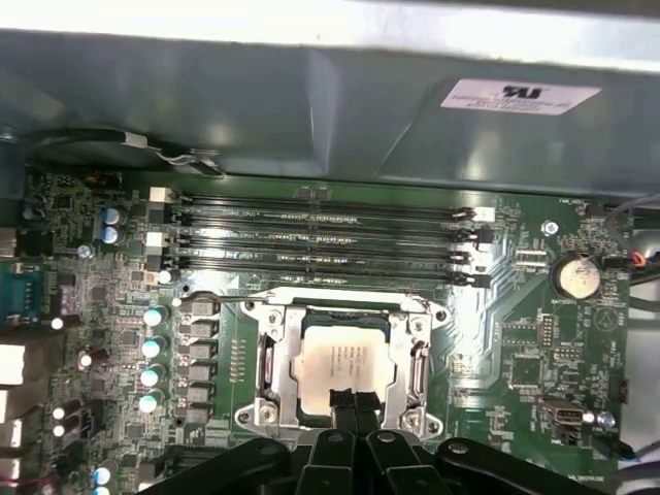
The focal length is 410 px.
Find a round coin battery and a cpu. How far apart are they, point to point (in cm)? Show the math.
Round coin battery: pixel (578, 276), depth ≈ 20.1 cm
Cpu: pixel (345, 359), depth ≈ 19.7 cm
Gap across the image ≈ 12.2 cm
Depth gap = 20.1 − 19.7 = 0.4 cm
Total distance = √(gap across the image² + depth gap²) = √(12.2² + 0.4²) = 12.2 cm
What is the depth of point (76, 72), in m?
0.10
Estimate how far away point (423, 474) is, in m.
0.09
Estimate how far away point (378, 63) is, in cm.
8.2
